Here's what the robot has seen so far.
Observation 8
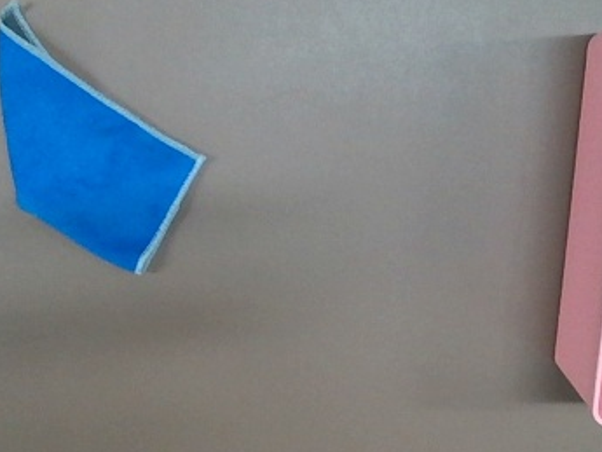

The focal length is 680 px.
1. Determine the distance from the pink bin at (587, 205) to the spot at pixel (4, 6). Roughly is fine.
53 cm.
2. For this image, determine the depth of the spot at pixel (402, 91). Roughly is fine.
60 cm.
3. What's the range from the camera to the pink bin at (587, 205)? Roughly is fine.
58 cm.
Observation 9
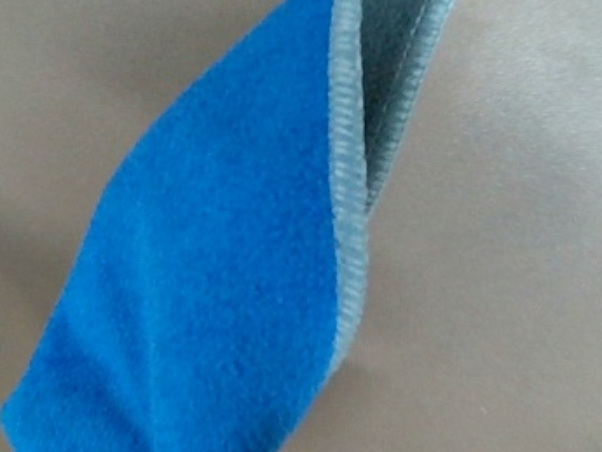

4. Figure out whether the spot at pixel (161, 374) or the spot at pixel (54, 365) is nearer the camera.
The spot at pixel (161, 374).
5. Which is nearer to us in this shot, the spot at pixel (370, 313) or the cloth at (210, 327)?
The cloth at (210, 327).
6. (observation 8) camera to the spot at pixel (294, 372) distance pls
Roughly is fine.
64 cm.
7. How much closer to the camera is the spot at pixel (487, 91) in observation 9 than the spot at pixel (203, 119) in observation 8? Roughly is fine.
37 cm.
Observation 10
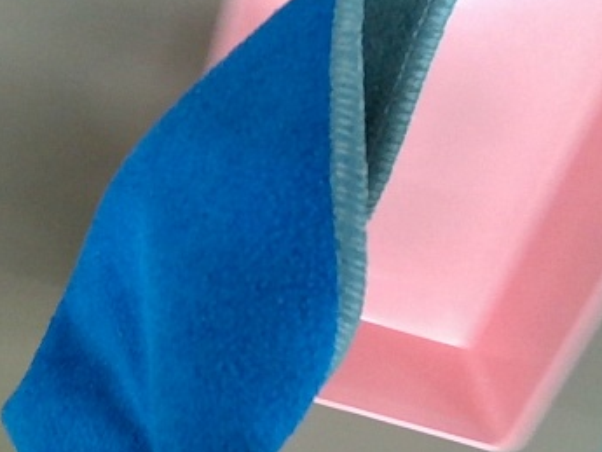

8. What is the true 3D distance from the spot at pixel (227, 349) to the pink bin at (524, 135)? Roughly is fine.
36 cm.
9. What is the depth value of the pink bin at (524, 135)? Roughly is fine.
45 cm.
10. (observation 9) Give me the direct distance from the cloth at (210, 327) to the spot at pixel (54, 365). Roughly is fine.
7 cm.
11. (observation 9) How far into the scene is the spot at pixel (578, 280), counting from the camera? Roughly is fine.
24 cm.
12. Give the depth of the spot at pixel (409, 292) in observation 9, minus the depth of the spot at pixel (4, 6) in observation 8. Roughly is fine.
-32 cm.
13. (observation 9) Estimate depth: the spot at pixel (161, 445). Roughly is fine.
14 cm.
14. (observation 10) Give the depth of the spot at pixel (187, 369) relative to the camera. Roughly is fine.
13 cm.
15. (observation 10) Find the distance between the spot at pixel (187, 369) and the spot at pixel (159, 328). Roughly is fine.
1 cm.
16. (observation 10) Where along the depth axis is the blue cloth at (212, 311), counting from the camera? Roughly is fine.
14 cm.
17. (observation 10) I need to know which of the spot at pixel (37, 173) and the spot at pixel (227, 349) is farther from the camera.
The spot at pixel (37, 173).
